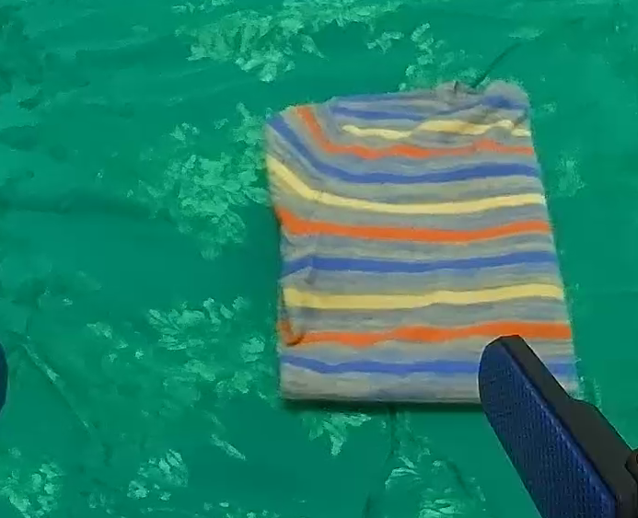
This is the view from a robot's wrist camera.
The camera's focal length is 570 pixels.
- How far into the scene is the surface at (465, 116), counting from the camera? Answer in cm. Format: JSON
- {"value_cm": 44.3}
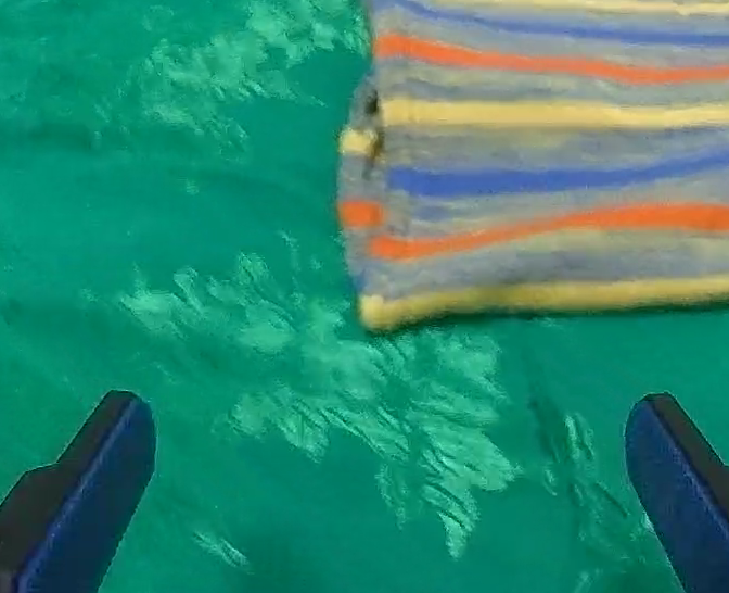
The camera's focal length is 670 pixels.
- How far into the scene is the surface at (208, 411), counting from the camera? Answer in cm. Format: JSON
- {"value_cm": 20.6}
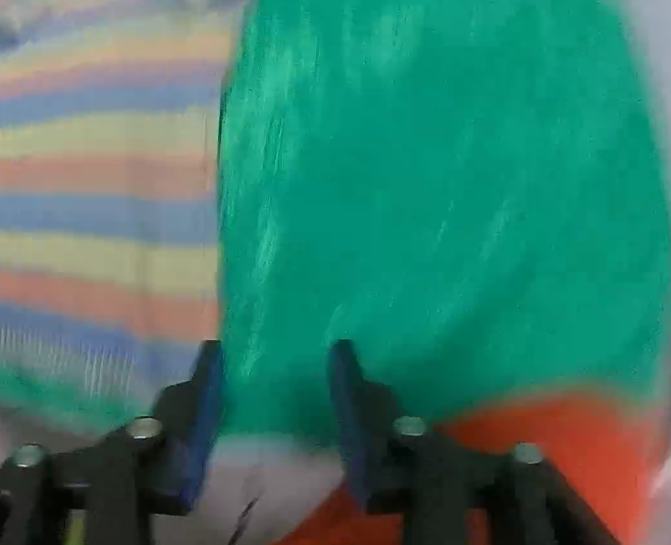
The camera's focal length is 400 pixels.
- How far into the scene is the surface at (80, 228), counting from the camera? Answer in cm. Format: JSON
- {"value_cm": 20.7}
